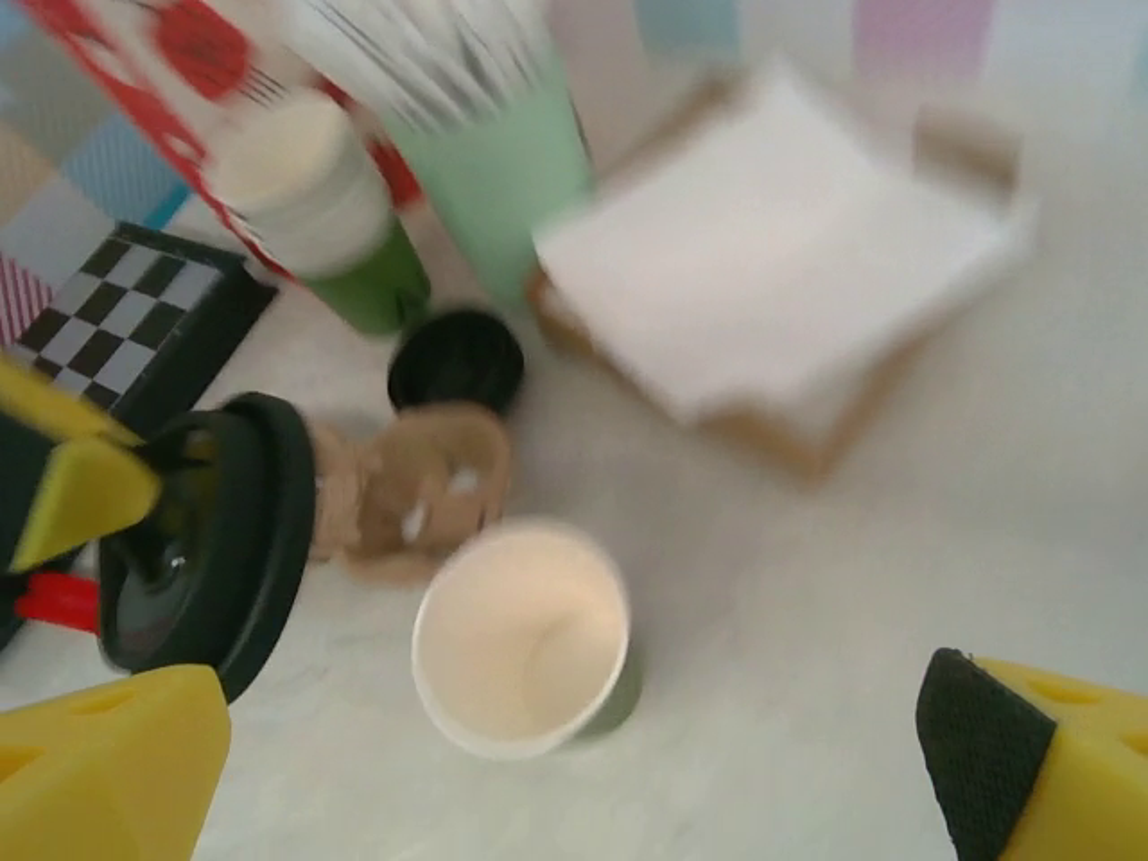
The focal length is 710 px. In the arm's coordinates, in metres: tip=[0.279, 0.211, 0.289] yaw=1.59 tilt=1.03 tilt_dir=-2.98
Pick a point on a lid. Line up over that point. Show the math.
Lid: pixel (207, 547)
Going straight down, the gripper lands at: (722, 818)
Error right in the picture ≈ -0.099 m
Error up in the picture ≈ 0.047 m
Picture right, in the arm's axes = (cos(yaw), sin(yaw)) = (cos(1.59), sin(1.59)) = (-0.019, 1.000)
Picture up, in the arm's axes = (-sin(yaw), cos(yaw)) = (-1.000, -0.019)
Move = error right × picture right + error up × picture up = -0.099 × (-0.019, 1.000) + 0.047 × (-1.000, -0.019) = (-0.045, -0.100) m
Target = tip + move = (0.279, 0.211) + (-0.045, -0.100) = (0.234, 0.111) m
Distance to move = √((-0.045)² + (-0.100)²) = 0.110 m
Lined up already (within 0.02 m)? 0.110 ≥ 0.02, so no
